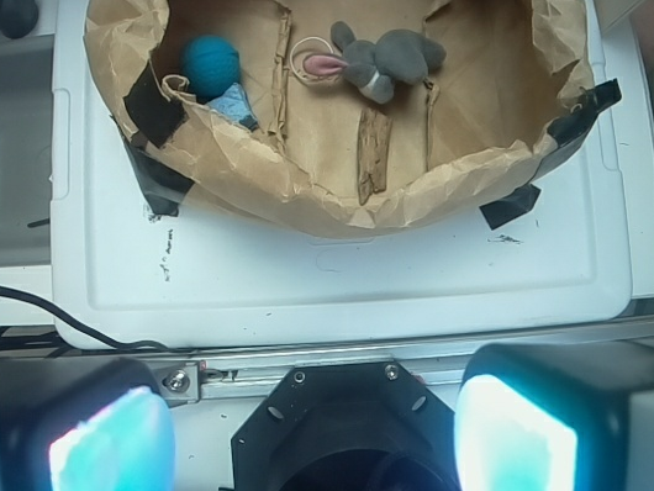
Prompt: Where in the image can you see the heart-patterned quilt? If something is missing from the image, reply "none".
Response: none

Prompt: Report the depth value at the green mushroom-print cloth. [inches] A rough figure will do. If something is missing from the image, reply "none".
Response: none

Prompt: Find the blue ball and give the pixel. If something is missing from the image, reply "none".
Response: column 210, row 63

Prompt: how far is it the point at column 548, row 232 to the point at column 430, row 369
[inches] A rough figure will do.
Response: approx. 5 inches

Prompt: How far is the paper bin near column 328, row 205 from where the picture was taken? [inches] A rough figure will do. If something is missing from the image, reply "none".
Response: approx. 7 inches

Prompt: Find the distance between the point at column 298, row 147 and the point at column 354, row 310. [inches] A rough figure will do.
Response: approx. 5 inches

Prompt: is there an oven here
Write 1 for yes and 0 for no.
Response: 0

